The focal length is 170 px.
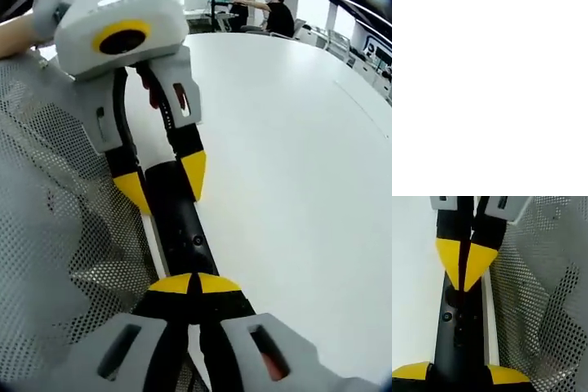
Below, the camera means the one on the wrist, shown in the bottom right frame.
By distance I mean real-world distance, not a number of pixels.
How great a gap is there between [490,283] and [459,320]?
68 mm

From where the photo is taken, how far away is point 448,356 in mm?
115

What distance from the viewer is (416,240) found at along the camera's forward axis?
220 mm

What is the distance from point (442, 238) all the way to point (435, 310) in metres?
0.071

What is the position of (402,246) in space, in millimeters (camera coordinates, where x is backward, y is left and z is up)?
(-208, 120, 64)

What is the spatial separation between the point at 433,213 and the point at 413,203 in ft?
0.230

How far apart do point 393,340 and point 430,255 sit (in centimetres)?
11.7

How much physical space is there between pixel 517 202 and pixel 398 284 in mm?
148

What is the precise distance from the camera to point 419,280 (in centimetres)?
17.9

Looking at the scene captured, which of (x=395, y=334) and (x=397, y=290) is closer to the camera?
(x=395, y=334)

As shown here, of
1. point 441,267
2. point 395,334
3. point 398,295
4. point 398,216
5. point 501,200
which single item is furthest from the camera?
point 398,216

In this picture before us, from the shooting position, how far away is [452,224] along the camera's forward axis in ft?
0.394

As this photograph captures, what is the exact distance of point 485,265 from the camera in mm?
131

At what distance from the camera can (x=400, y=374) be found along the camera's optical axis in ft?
0.260

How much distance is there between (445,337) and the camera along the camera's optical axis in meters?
0.126

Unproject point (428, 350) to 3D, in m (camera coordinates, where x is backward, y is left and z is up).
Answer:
(-0.137, 0.052, -0.050)

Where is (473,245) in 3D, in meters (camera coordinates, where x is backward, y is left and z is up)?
(-0.124, 0.012, 0.036)

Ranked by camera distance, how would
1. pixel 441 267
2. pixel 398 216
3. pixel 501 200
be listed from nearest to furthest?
pixel 501 200 → pixel 441 267 → pixel 398 216

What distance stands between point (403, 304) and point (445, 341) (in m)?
0.069

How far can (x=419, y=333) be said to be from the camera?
14.5 cm

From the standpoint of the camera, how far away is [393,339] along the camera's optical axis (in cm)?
13.5

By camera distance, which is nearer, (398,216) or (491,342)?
(491,342)

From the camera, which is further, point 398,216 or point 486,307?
point 398,216
